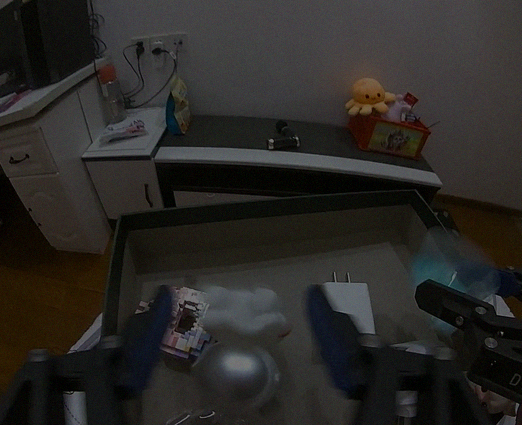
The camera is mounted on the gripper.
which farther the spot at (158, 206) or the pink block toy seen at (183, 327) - the spot at (158, 206)
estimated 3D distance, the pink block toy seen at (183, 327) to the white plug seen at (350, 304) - 12.1 centimetres
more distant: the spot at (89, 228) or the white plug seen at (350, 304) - the spot at (89, 228)
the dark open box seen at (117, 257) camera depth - 16.2 centimetres
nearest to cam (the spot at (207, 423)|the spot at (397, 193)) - the spot at (207, 423)
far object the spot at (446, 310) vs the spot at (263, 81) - the spot at (263, 81)
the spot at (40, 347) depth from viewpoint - 64.7 centimetres
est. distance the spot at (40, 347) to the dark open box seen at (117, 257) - 103.2 centimetres
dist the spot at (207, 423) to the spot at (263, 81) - 114.0 centimetres
